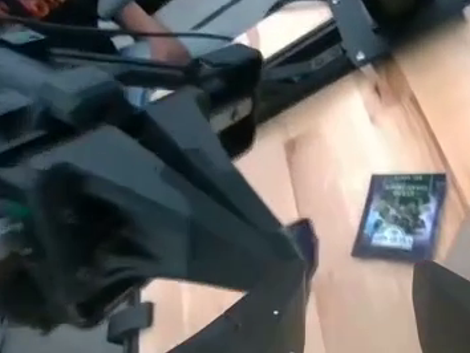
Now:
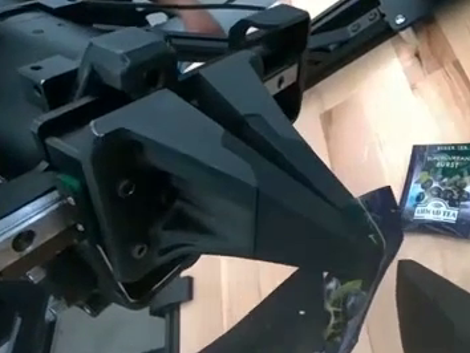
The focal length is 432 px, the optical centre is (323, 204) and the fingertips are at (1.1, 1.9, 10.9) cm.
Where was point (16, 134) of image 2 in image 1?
out of view
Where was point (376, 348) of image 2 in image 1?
out of view
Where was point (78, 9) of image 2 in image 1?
[39, 45]
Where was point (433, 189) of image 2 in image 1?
[390, 216]
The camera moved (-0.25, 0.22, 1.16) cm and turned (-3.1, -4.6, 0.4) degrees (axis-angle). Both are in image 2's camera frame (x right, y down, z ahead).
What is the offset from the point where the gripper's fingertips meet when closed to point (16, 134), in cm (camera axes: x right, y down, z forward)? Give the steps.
In image 1: out of view, so can't triangulate
Depth ≈ 12.9 cm
Right of the camera = (x - centre x) × depth / focal length = (16 - 323) × 12.9 / 432 = -9.2 cm
Down from the camera = (y - centre y) × depth / focal length = (134 - 204) × 12.9 / 432 = -2.1 cm
Offset = (right, down, depth) - fingertips = (-9.2, -2.1, 12.9) - (1.1, 1.9, 10.9) = (-10.3, -4.0, 2.0) cm
If I closed now, would that point be between the fingertips? no
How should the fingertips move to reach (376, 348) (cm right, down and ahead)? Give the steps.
In image 1: out of view, so can't triangulate
Depth ≈ 30.4 cm
Right of the camera = (x - centre x) × depth / focal length = (376 - 323) × 30.4 / 432 = 3.7 cm
Down from the camera = (y - centre y) × depth / focal length = (348 - 204) × 30.4 / 432 = 10.1 cm
Offset = (right, down, depth) - fingertips = (3.7, 10.1, 30.4) - (1.1, 1.9, 10.9) = (2.6, 8.2, 19.5) cm
If I closed now, would that point be between the fingertips? no
